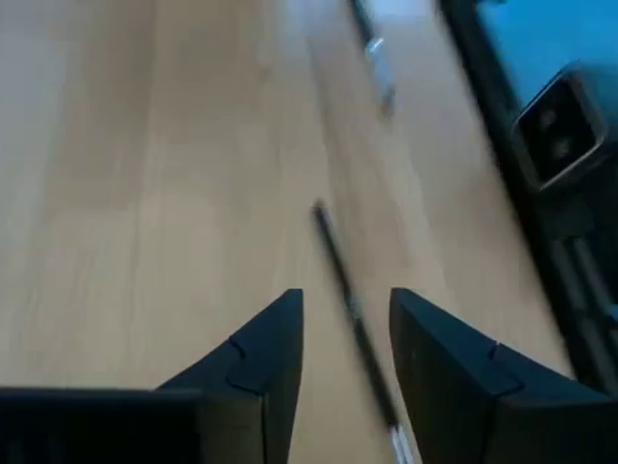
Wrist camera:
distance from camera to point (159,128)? That's 8.8in.
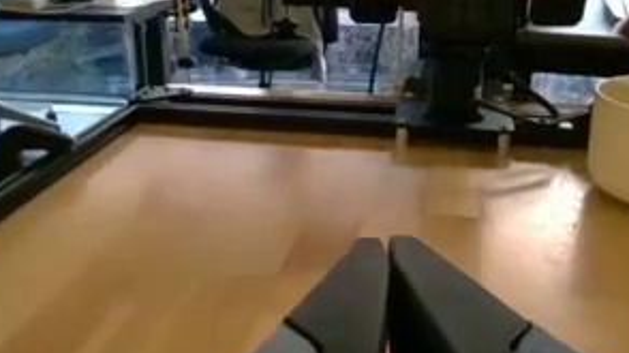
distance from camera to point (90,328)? That's 17.0in.
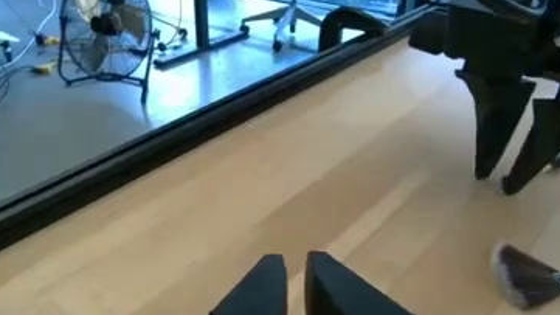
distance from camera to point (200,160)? That's 15.4in.
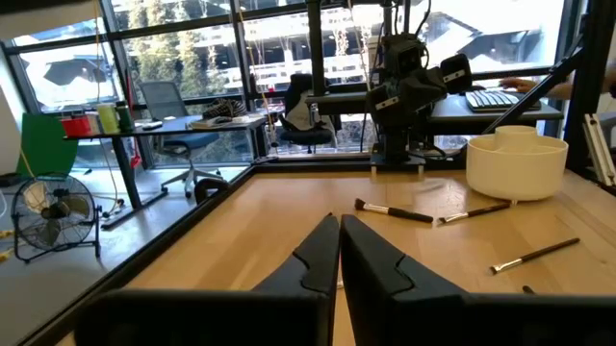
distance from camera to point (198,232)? That's 21.6in.
